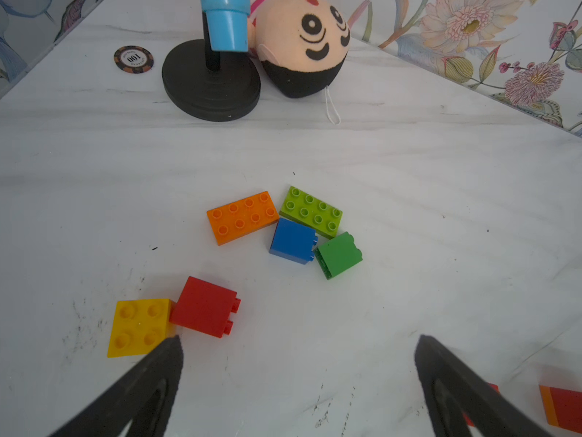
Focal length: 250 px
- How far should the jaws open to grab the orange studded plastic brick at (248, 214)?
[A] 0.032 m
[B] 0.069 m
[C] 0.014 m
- A
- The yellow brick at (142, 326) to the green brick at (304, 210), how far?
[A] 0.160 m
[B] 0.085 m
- A
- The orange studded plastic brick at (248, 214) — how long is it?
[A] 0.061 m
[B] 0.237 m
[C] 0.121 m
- A
